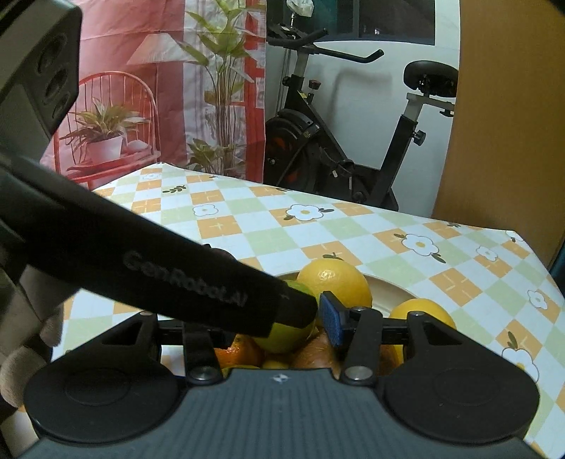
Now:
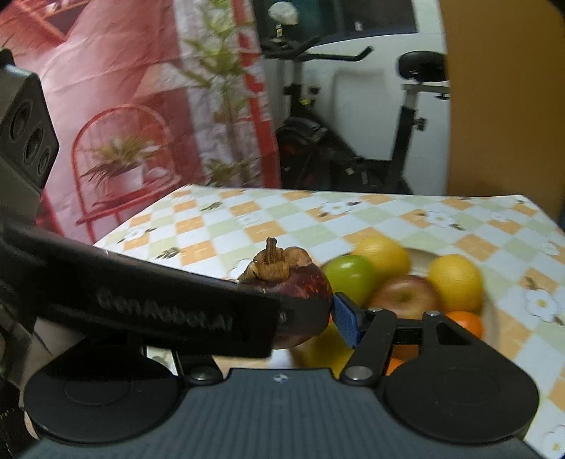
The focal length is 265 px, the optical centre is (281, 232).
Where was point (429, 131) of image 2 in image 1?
[426, 146]
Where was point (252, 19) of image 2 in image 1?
[263, 3]
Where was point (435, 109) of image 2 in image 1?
[437, 124]
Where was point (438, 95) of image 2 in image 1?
[442, 111]
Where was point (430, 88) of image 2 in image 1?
[435, 102]
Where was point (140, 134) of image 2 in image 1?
[126, 103]
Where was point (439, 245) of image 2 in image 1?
[413, 277]
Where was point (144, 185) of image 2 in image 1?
[122, 156]
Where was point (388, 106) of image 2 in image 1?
[388, 114]
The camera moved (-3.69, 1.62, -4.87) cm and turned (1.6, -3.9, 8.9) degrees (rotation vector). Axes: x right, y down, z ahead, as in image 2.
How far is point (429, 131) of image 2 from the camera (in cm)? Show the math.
Match in image 1: (426, 146)
Lens distortion: too large to triangulate
Depth by eye: about 101.0 cm
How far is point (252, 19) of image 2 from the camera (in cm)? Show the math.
Match in image 1: (263, 3)
Lens distortion: too large to triangulate
Depth by eye: about 93.6 cm
